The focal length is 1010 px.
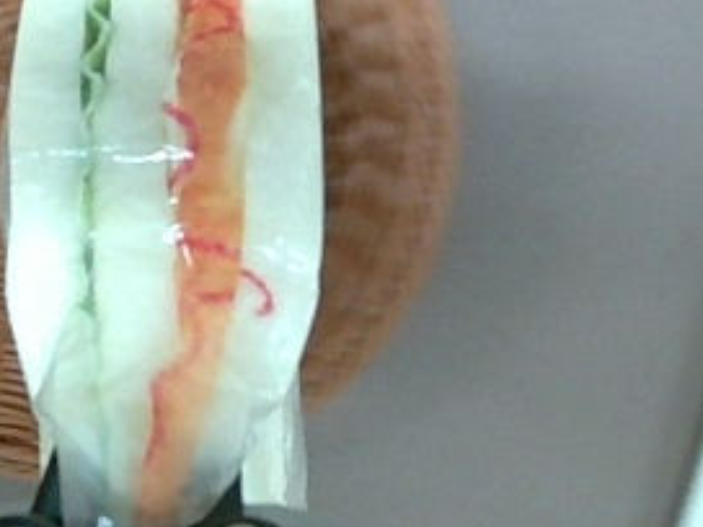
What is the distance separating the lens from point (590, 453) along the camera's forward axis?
0.478 meters

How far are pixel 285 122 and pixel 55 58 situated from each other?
34 millimetres

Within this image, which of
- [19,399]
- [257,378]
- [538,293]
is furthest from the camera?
[538,293]

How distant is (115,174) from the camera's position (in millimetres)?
135

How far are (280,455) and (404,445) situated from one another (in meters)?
0.342

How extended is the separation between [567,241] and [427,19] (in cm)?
13.7

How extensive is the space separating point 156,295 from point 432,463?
0.359 m

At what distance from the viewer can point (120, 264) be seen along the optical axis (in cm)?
13.3

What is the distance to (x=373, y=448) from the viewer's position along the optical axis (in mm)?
473

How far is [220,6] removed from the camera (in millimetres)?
141

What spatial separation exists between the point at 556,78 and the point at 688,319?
0.400 ft

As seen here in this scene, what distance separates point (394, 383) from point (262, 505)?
333 millimetres

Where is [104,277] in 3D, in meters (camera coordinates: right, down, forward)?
(-0.033, 0.002, 0.133)

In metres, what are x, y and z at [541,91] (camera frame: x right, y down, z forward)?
(0.077, -0.071, 0.417)

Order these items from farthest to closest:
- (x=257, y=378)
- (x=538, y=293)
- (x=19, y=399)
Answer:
(x=538, y=293) → (x=19, y=399) → (x=257, y=378)

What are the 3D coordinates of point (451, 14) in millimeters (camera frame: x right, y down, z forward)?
(40, -101, 404)

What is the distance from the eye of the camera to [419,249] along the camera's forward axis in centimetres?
37.5

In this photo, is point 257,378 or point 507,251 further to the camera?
point 507,251

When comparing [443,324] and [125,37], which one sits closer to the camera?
[125,37]

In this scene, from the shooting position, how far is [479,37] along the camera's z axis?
40.8 cm

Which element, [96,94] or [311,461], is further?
[311,461]

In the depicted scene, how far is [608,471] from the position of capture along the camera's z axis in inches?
18.94

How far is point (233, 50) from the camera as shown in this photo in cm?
13.9
